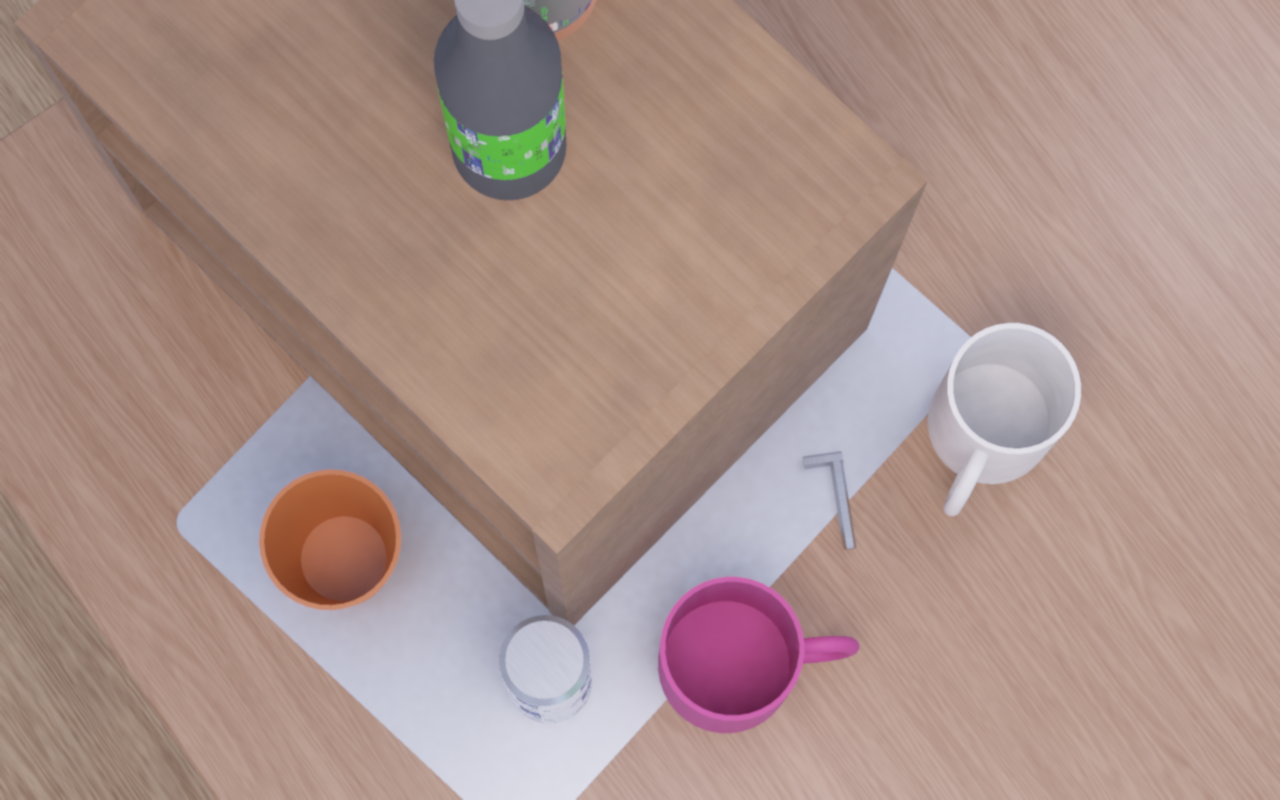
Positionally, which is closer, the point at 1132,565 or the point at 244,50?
the point at 244,50

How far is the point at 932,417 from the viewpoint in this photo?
173.4 centimetres

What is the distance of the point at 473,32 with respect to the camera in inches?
47.76

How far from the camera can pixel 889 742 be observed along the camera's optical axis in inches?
67.84

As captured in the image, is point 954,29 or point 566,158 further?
point 954,29

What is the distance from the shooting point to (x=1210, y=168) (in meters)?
1.80

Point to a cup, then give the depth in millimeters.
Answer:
[330,540], 1740 millimeters

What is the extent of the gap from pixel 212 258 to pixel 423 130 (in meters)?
0.37

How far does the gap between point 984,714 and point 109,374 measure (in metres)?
0.60

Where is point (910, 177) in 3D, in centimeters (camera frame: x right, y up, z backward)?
(14.0, 11.5, -142.8)

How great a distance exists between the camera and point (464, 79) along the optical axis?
126.8 centimetres

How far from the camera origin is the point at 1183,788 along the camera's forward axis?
1719 millimetres

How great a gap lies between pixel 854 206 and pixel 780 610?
32.9cm

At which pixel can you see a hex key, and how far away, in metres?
(838,491), 1.745 metres

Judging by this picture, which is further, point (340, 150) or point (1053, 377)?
point (1053, 377)

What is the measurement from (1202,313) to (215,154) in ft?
2.24

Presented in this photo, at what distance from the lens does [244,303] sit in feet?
5.76

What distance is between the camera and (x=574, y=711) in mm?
1695

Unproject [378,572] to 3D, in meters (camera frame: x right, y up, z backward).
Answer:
(-0.165, -0.109, -1.736)
